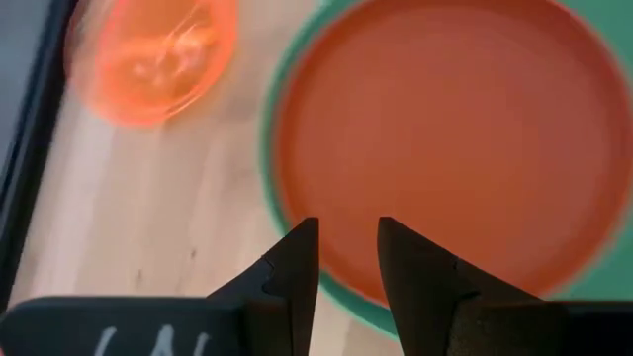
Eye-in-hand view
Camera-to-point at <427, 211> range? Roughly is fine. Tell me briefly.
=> Roughly 19 centimeters from the viewpoint.
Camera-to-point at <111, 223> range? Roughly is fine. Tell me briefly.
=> Roughly 27 centimeters from the viewpoint.
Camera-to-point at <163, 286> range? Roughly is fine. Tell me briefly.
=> Roughly 26 centimeters from the viewpoint.
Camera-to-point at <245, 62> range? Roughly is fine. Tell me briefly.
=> Roughly 26 centimeters from the viewpoint.
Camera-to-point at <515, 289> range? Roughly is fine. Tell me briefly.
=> Roughly 6 centimeters from the viewpoint.
